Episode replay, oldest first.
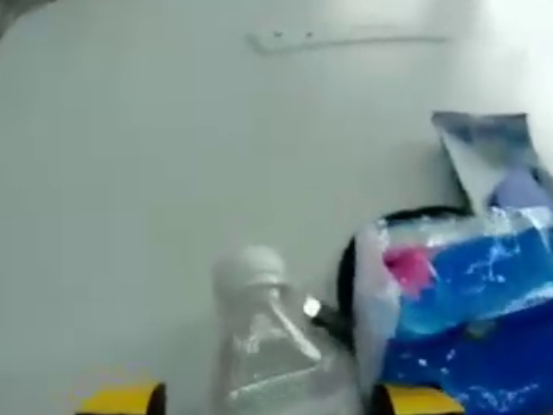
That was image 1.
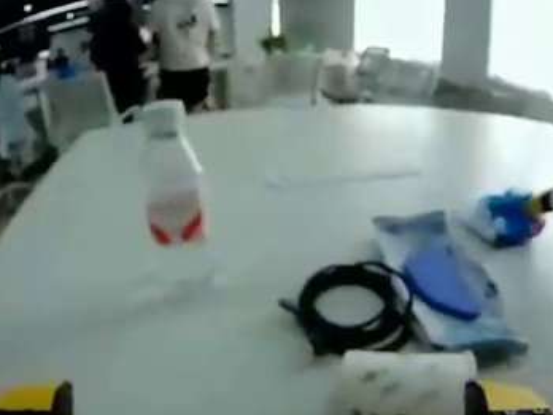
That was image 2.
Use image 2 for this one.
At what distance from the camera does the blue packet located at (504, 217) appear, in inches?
That's 15.5 inches.
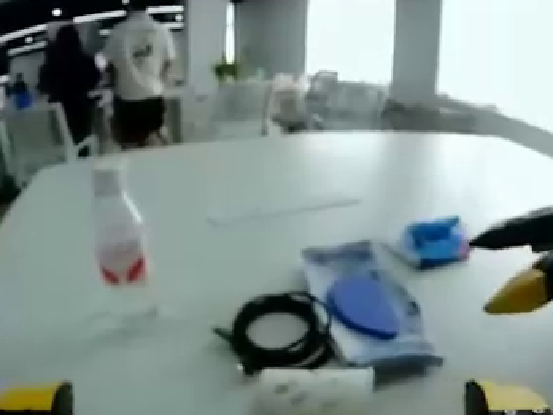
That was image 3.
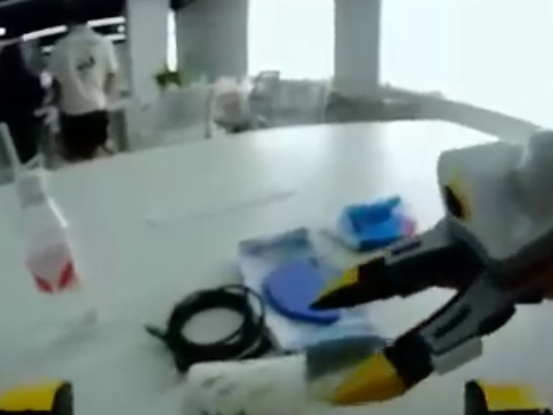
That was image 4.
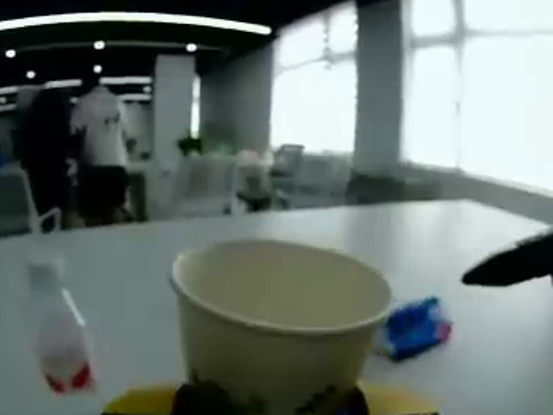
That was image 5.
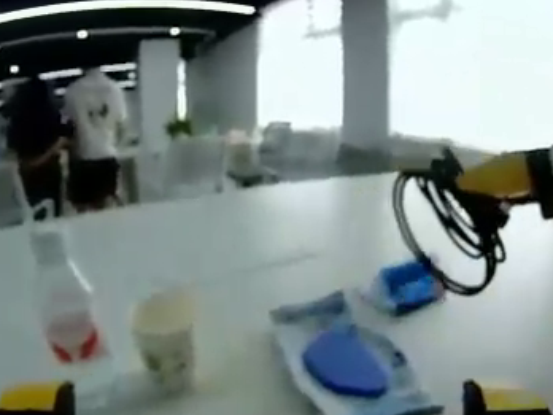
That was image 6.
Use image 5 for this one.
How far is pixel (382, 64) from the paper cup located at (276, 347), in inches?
131.4 inches
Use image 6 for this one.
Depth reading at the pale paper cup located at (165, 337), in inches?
The camera is 10.0 inches from the pale paper cup located at (165, 337).
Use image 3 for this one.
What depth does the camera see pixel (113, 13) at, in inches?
Estimated at 194.0 inches.
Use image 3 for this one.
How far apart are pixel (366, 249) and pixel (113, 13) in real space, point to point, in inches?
258.2 inches
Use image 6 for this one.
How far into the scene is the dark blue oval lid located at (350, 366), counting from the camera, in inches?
Approximately 11.9 inches.
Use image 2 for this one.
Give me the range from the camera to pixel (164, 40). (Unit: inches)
86.2 inches or so.
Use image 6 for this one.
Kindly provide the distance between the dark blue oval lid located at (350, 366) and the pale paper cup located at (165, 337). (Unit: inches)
Roughly 7.1 inches.
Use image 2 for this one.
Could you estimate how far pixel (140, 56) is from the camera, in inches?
Its depth is about 89.1 inches.
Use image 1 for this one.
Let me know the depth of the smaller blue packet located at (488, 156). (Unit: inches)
8.5 inches, roughly.
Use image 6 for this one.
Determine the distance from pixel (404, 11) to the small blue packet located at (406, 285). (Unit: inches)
Looks like 113.4 inches.
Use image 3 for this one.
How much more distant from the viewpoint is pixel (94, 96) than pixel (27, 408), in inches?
Just about 86.4 inches.
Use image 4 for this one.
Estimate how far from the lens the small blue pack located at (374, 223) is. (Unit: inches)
The depth is 19.6 inches.
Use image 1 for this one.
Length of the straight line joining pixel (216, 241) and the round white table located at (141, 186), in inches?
Estimated: 2.7 inches.
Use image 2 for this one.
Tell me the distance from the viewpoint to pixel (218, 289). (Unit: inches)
Around 12.3 inches.
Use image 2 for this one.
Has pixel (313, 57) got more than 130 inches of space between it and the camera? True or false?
False
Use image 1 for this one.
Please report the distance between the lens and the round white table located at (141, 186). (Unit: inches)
8.2 inches, roughly.
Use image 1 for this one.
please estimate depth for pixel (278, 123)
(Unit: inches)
Roughly 9.6 inches from the viewpoint.
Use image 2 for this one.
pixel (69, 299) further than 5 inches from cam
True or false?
True
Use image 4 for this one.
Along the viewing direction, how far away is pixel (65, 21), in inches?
Its depth is about 179.2 inches.
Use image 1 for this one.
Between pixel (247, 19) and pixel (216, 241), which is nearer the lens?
The closer one is pixel (216, 241).
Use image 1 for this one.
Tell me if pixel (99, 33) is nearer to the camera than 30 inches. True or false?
True
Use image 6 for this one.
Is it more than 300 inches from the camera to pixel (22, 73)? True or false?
False
